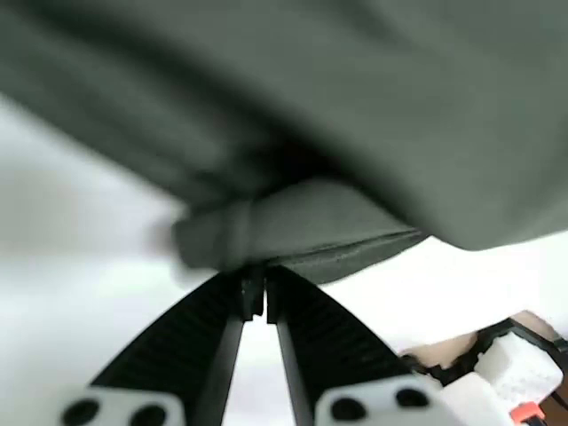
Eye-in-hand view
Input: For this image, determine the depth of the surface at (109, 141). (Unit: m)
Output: 0.10 meters
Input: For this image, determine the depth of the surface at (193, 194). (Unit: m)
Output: 0.12 meters
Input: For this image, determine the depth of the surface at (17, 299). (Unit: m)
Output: 0.13 meters
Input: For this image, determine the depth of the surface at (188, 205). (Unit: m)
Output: 0.12 meters
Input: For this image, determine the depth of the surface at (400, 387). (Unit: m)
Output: 0.08 meters
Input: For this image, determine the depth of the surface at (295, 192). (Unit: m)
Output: 0.13 meters
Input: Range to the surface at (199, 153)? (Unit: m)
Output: 0.11 meters
